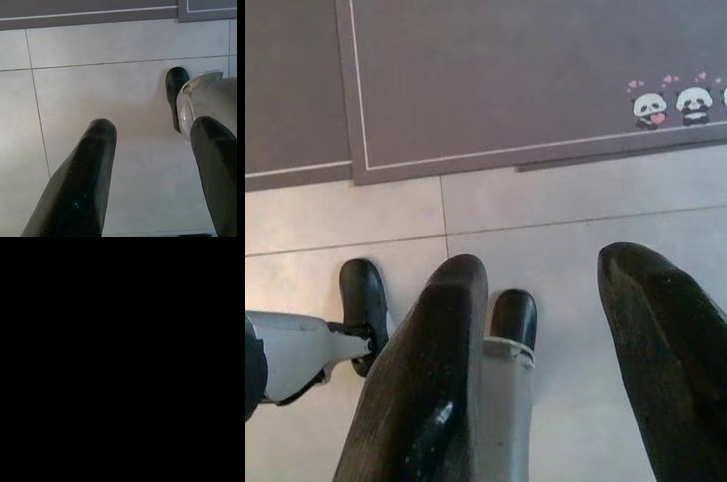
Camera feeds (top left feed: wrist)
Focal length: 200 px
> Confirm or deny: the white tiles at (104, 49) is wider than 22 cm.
nope
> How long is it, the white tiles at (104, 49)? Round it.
It's 57 cm long.
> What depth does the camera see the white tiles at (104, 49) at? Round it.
I'd estimate 56 cm.
